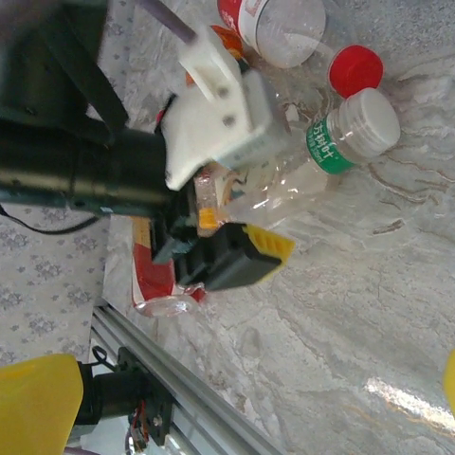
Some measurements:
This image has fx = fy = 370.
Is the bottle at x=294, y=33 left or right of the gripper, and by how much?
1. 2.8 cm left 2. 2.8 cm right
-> 2. 2.8 cm right
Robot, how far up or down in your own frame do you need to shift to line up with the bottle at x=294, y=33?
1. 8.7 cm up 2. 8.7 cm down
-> 1. 8.7 cm up
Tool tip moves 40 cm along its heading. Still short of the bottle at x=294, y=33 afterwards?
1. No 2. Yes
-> 1. No
